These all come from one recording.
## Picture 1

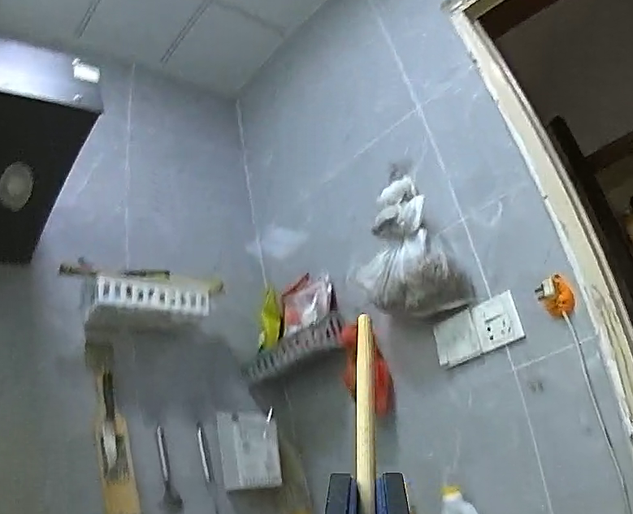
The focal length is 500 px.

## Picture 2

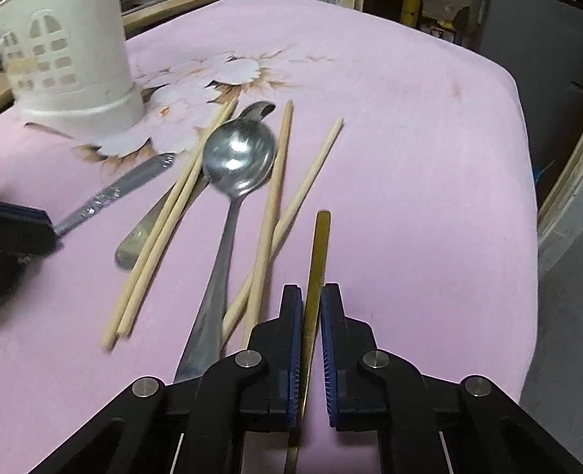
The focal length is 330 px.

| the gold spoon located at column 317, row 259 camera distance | 13.9 cm |
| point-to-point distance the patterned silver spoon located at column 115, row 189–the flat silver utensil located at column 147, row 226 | 4.1 cm |
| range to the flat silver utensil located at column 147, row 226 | 15.7 cm |
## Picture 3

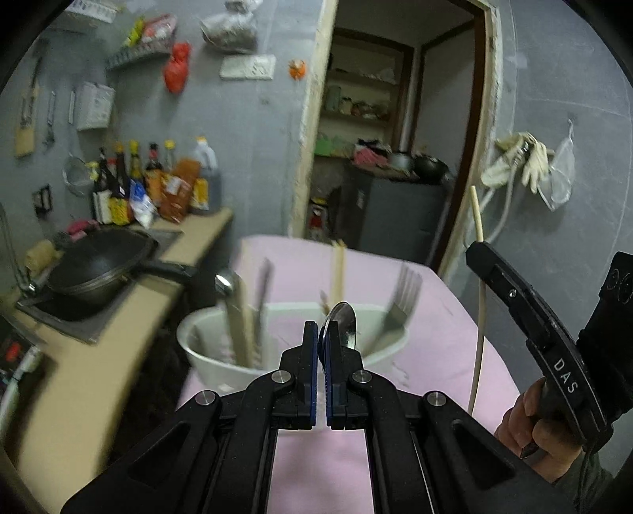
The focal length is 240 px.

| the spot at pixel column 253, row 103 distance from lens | 63.1 cm |
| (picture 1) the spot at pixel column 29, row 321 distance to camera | 86.9 cm |
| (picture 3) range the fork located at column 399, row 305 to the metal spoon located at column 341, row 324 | 10.5 cm |
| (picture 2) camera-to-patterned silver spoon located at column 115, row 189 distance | 17.4 cm |
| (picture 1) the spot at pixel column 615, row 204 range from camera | 189.2 cm |
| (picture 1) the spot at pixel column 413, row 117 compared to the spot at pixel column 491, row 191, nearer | The spot at pixel column 491, row 191 |
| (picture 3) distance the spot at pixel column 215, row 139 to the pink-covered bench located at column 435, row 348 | 83.6 cm |
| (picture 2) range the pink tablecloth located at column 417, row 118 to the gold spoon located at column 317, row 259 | 14.6 cm |
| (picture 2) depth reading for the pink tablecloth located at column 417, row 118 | 21.7 cm |
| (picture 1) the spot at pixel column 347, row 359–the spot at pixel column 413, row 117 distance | 55.1 cm |
